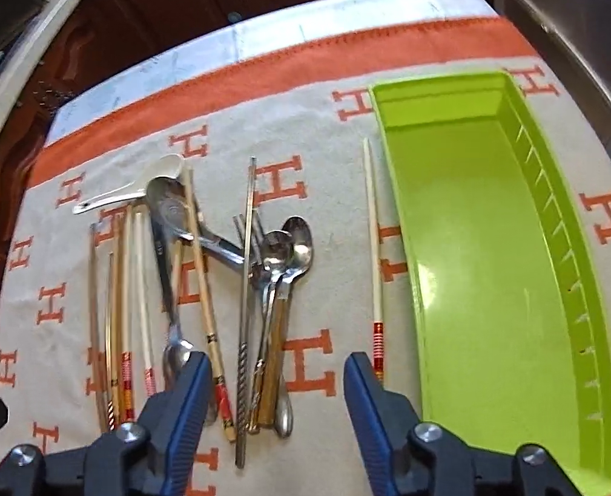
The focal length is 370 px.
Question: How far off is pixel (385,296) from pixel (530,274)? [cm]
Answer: Straight line: 10.2 cm.

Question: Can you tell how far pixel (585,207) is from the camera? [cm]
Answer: Around 22.2 cm.

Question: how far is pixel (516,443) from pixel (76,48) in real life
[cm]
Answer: Close to 102.1 cm.

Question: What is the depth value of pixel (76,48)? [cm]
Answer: Pixel (76,48) sits about 66.4 cm away.

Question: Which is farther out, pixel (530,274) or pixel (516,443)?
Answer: Pixel (530,274) is deeper.

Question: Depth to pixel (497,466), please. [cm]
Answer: The camera is 6.8 cm from pixel (497,466).

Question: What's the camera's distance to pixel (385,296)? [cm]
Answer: Approximately 23.9 cm.

